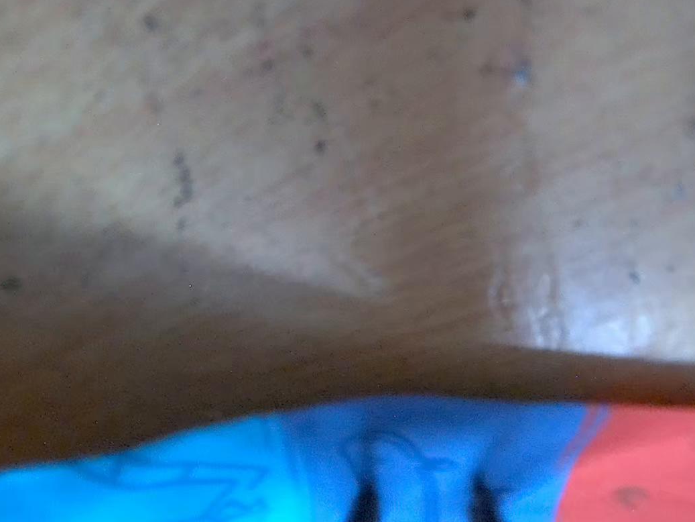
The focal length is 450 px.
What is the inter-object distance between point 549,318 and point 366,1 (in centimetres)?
5.6

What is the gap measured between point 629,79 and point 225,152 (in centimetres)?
6.3

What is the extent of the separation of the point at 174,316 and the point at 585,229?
0.074 m

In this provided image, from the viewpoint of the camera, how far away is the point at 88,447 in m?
0.104

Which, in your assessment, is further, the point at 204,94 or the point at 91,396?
the point at 91,396

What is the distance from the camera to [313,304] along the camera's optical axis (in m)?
0.083

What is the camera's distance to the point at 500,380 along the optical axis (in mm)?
82

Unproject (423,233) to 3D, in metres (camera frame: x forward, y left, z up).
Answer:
(0.075, -0.013, 0.004)

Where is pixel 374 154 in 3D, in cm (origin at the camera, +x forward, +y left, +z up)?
(7.1, -0.5, 1.6)

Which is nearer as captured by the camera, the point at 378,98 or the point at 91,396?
the point at 378,98

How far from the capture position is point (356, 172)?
7.3 cm

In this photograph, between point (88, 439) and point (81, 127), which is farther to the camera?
point (88, 439)

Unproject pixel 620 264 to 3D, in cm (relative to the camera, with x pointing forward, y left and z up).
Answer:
(7.1, -4.6, 0.0)

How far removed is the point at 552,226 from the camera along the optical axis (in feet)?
0.231

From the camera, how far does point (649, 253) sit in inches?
2.72

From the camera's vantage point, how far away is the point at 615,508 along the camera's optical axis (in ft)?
0.272

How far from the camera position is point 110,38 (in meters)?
0.072

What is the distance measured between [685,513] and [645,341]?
3.7 centimetres

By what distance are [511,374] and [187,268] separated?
62 mm

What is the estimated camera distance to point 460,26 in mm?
63

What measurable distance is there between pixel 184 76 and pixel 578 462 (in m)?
0.092
